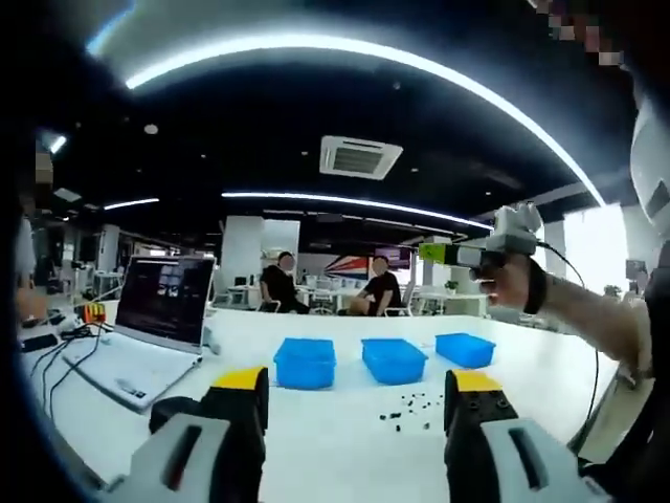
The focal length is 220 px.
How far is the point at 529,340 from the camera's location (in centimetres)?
64.0

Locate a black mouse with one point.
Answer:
(173, 411)

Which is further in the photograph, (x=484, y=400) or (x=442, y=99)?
(x=442, y=99)

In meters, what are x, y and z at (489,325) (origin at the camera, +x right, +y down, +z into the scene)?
(0.755, 0.289, 1.000)

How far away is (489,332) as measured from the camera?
0.836 meters

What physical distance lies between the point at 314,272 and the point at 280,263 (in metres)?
2.024

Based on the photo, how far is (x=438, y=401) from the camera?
320mm

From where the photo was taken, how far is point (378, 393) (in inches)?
14.36

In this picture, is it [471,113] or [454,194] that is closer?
[471,113]

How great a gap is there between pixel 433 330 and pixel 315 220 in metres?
4.542

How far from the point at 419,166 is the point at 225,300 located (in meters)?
3.251

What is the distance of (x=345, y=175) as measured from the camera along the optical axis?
315.2 centimetres

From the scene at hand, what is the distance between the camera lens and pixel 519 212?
231 mm

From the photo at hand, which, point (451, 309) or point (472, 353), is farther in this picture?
point (451, 309)

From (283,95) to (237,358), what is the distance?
2193 mm

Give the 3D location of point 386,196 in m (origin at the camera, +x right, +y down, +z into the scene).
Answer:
(0.674, -1.387, 3.856)

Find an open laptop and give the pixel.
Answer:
(147, 327)

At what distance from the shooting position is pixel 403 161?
265.1 cm

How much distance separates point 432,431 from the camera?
0.236 meters

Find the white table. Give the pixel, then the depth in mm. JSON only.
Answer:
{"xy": [335, 440], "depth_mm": 223}
